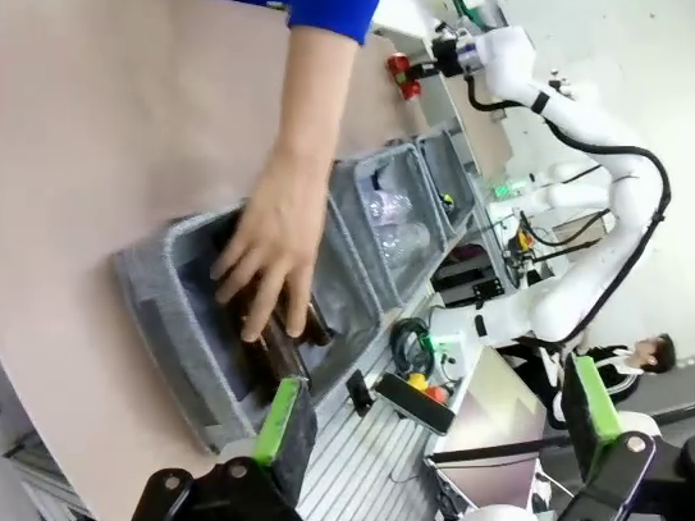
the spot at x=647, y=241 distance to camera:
881 millimeters
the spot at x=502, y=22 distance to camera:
2212 millimeters
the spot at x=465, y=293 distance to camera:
2259 millimeters
